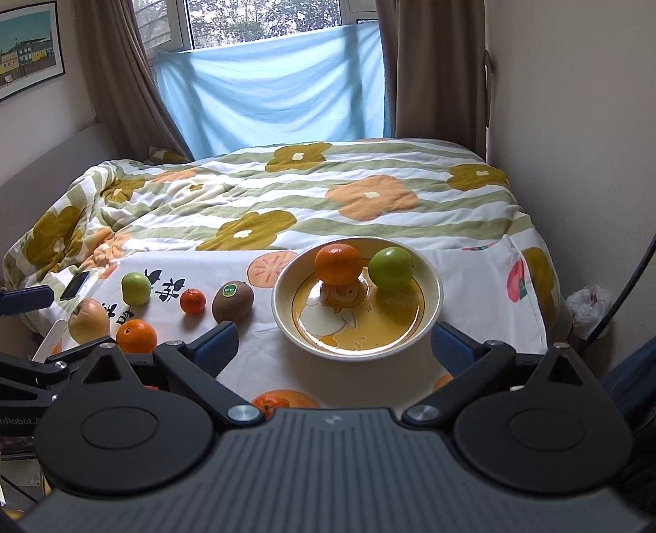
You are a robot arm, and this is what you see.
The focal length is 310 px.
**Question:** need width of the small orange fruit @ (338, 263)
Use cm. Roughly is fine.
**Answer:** 6cm

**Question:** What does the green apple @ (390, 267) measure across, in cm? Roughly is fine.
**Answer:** 5cm

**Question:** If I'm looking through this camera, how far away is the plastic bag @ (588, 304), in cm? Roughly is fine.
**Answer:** 59cm

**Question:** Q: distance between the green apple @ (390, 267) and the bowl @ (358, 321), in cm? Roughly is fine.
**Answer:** 7cm

